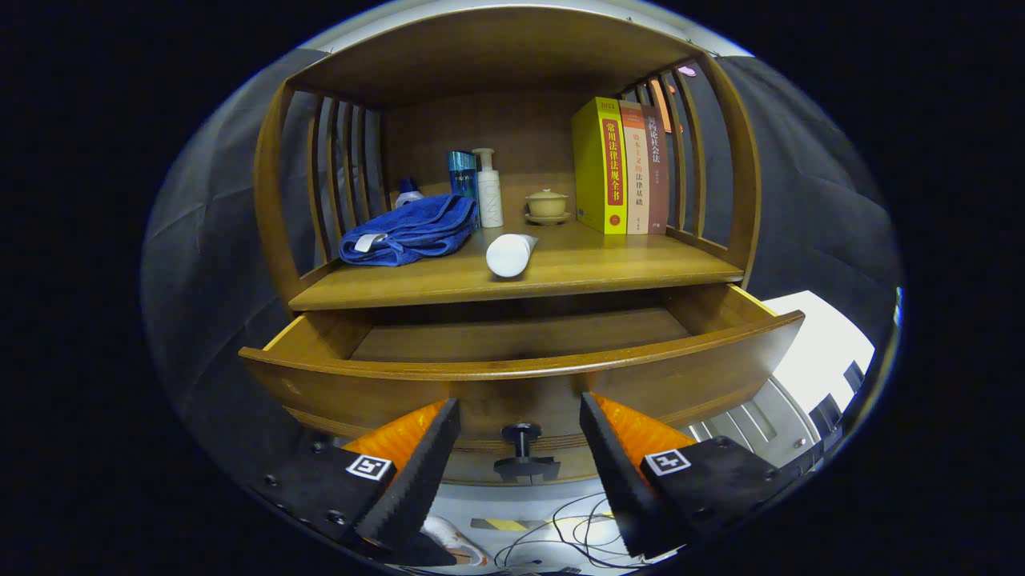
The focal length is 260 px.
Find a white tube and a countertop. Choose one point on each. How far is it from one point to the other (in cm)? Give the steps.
White tube: at (508, 254), depth ≈ 22.3 cm
Countertop: at (625, 267), depth ≈ 24.7 cm
Difference in the image plane ≈ 11.5 cm
Depth difference = 24.7 - 22.3 = 2.4 cm
Straight-line distance = √(difference in the image plane² + depth difference²) = √(11.5² + 2.4²) = 11.7 cm
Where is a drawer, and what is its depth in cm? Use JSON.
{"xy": [521, 376], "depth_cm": 13.4}
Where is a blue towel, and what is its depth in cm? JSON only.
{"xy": [408, 230], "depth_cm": 30.1}
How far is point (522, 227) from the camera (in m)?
0.462
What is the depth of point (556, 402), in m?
0.146
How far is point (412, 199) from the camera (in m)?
0.452
